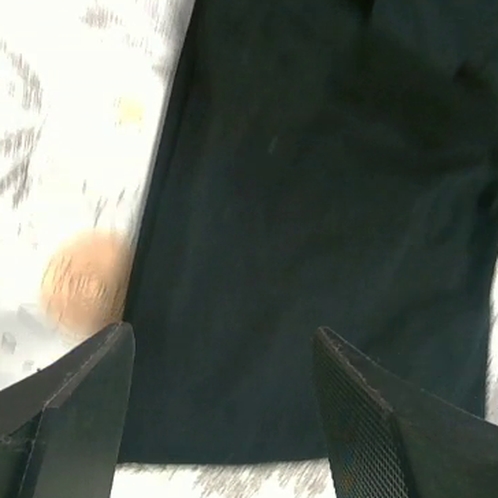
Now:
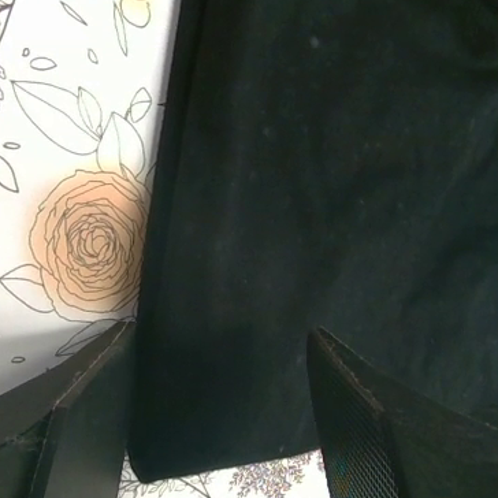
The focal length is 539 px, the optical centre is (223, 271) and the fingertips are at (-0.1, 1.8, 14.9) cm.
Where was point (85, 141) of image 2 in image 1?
[88, 216]
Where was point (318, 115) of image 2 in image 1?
[275, 200]
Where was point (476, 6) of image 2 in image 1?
[418, 114]
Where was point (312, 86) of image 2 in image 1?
[266, 179]
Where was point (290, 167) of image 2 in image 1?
[249, 238]
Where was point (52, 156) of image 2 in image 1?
[63, 225]
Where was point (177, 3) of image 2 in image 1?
[161, 125]
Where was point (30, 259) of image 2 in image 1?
[43, 293]
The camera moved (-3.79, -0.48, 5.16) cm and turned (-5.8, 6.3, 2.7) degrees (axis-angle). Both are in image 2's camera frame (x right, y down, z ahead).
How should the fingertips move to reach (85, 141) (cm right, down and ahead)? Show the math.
Match in image 1: (88, 216)
Lens distortion: small
With the camera's turn undone = (88, 216) rotated by (5.8, -6.3, -2.7) degrees = (16, 165)
Shift in x = 16 - 85 = -69 px
Pixels from centre = 16 - 223 = -207 px
Depth = (focal length * move right - pixels from centre * move ahead) / shift = (539 * (-3.79) - (-207) * 5.16) / (-69) = (-2042.81 - (-1068.12)) / (-69) = -974.69 / (-69) = 14.1 cm
Right of the camera = (x - centre x) * depth / focal length = (85 - 223) * 14.1 / 539 = -3.6 cm
Down from the camera = (y - centre y) * depth / focal length = (141 - 271) * 14.1 / 539 = -3.4 cm
From the fingertips = (right, down, depth) - fingertips = (-3.6, -3.4, 14.1) - (-0.1, 1.8, 14.9) = (-3.5, -5.2, -0.8) cm
Is that point where the fingertips would close? no
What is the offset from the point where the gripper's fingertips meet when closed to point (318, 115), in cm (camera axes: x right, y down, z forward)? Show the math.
Match in image 1: (275, 200)
Lens distortion: small
With the camera's turn undone = (275, 200) rotated by (5.8, -6.3, -2.7) degrees = (211, 143)
Shift in x = 211 - 318 = -107 px
Pixels from centre = 211 - 223 = -12 px
Depth = (focal length * move right - pixels from centre * move ahead) / shift = (539 * (-3.79) - (-12) * 5.16) / (-107) = (-2042.81 - (-61.92)) / (-107) = -1980.89 / (-107) = 18.5 cm
Right of the camera = (x - centre x) * depth / focal length = (318 - 223) * 18.5 / 539 = 3.3 cm
Down from the camera = (y - centre y) * depth / focal length = (115 - 271) * 18.5 / 539 = -5.4 cm
From the fingertips = (right, down, depth) - fingertips = (3.3, -5.4, 18.5) - (-0.1, 1.8, 14.9) = (3.4, -7.2, 3.6) cm
Is that point where the fingertips would close? no
